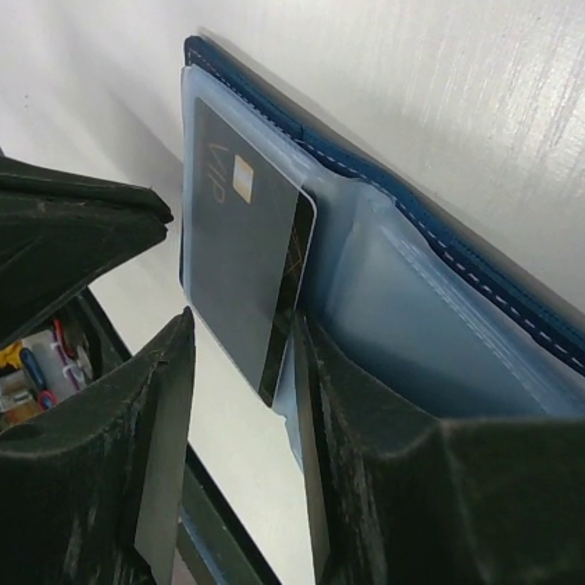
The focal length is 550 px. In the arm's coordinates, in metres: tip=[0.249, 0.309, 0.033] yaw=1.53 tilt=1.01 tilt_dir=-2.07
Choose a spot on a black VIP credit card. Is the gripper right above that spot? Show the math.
Black VIP credit card: pixel (252, 217)
Spot straight below the gripper: (269, 316)
Error right in the picture ≈ -0.006 m
Error up in the picture ≈ 0.028 m
Picture right, in the arm's axes = (cos(yaw), sin(yaw)) = (cos(1.53), sin(1.53)) = (0.041, 0.999)
Picture up, in the arm's axes = (-sin(yaw), cos(yaw)) = (-0.999, 0.041)
Move = error right × picture right + error up × picture up = -0.006 × (0.041, 0.999) + 0.028 × (-0.999, 0.041) = (-0.028, -0.005) m
New position = tip + move = (0.249, 0.309) + (-0.028, -0.005) = (0.221, 0.304) m
Distance to move = √((-0.028)² + (-0.005)²) = 0.028 m
Lined up (within 0.02 m)? 0.028 ≥ 0.02, so no
